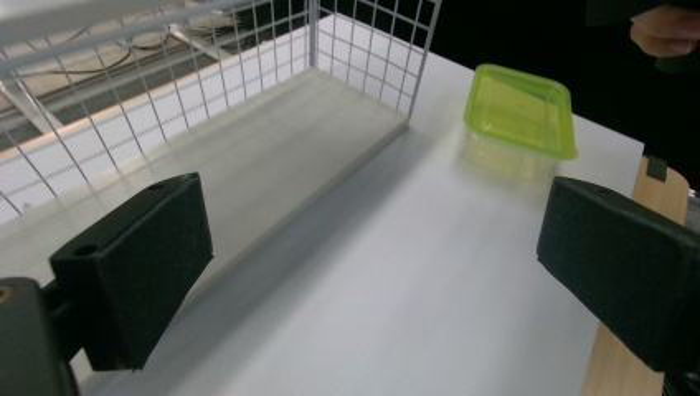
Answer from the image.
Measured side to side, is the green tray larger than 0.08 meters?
Yes
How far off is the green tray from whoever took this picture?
0.456 meters
